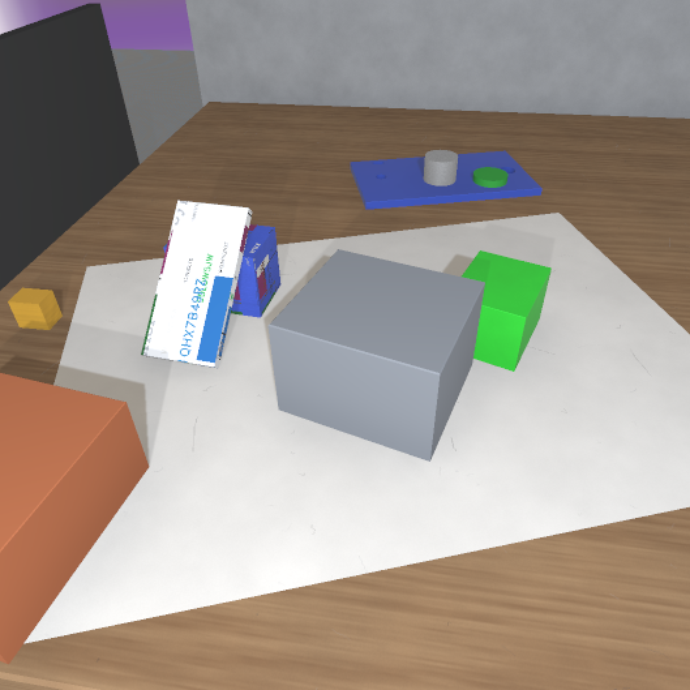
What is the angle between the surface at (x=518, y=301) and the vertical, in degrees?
Around 90 deg
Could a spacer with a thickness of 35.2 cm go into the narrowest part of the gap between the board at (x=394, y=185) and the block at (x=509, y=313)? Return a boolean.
False
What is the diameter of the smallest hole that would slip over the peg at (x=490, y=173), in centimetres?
Around 3.9 cm
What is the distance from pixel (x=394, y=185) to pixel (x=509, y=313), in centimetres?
Around 30.7 cm
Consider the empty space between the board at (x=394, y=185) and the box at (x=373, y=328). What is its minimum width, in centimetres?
Around 21.2 cm
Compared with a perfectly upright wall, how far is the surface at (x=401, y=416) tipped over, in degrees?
Around 0 deg
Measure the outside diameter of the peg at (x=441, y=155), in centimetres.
Around 3.7 cm
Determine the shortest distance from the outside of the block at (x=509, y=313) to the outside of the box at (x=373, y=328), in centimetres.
Around 0.7 cm
